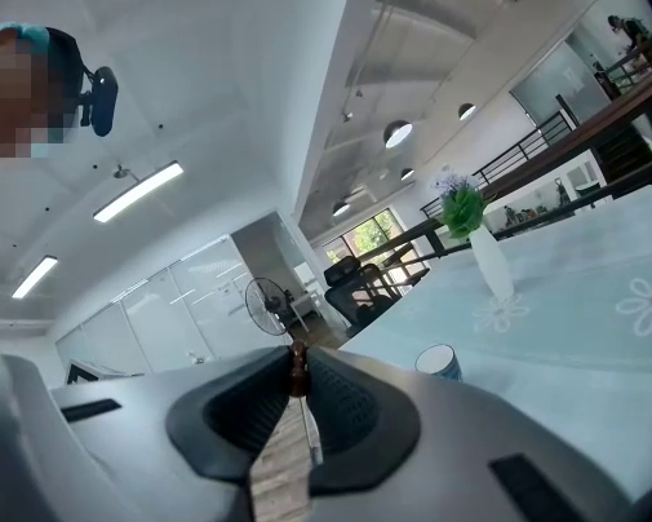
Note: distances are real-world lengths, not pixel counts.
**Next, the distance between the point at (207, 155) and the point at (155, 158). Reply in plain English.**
Estimated: 0.81 meters.

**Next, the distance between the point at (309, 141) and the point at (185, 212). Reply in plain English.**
Estimated: 2.40 meters.

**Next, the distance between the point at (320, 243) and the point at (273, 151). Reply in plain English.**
Estimated: 3.15 meters.

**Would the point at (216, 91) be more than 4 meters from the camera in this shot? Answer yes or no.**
no

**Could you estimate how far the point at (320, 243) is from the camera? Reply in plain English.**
Roughly 5.38 meters.

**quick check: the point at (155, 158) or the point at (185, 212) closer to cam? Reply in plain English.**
The point at (155, 158) is the nearer one.

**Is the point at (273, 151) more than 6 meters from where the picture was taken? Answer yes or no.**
no

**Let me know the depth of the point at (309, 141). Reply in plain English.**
Roughly 1.66 meters from the viewpoint.

